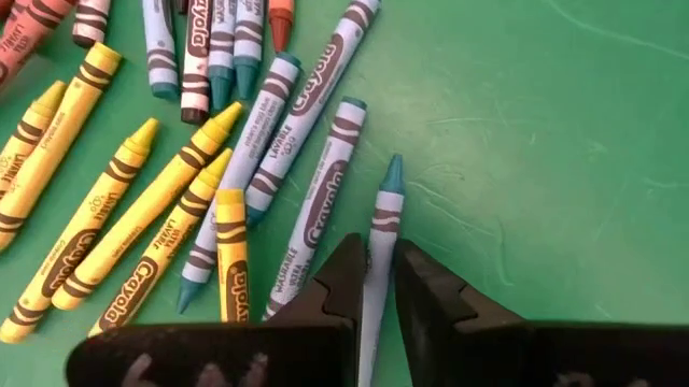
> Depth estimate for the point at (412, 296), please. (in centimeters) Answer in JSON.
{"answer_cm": 8.4}
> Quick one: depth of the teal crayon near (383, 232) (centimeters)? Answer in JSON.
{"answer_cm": 10.4}
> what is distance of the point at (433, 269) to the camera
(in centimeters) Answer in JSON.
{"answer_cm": 8.2}
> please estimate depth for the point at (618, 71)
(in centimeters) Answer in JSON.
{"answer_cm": 10.0}
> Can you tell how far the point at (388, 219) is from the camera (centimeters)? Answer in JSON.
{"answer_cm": 10.4}
